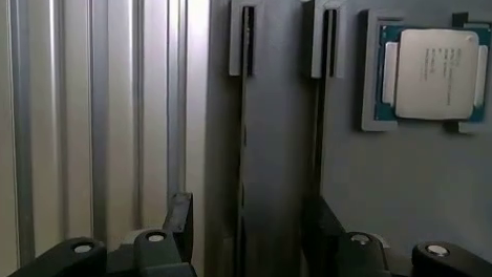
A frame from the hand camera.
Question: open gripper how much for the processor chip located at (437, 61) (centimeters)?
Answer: 3.9 centimeters

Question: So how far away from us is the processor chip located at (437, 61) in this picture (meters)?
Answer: 0.190 meters

